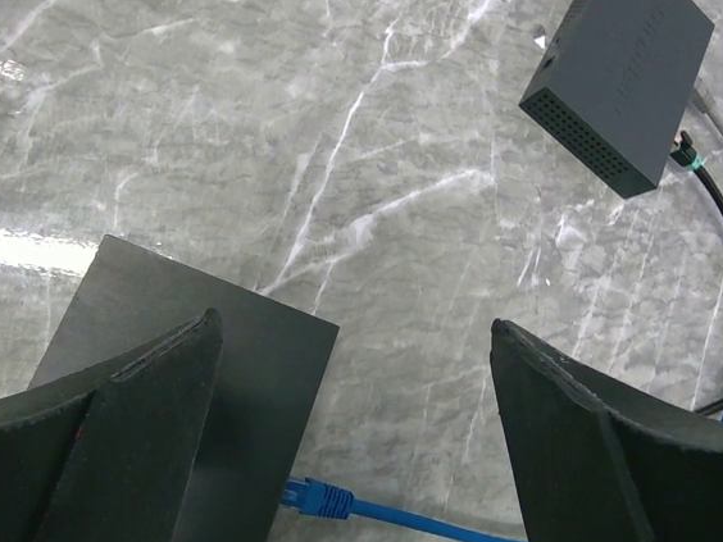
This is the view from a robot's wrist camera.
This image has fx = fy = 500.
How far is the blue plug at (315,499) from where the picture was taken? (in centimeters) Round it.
21 centimeters

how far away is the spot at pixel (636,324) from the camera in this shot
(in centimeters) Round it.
32 centimeters

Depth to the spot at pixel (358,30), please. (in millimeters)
272 millimeters

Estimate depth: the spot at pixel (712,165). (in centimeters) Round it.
37 centimeters

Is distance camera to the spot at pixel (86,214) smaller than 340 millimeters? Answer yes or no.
Yes

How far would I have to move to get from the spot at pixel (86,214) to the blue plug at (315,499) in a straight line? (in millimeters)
152 millimeters

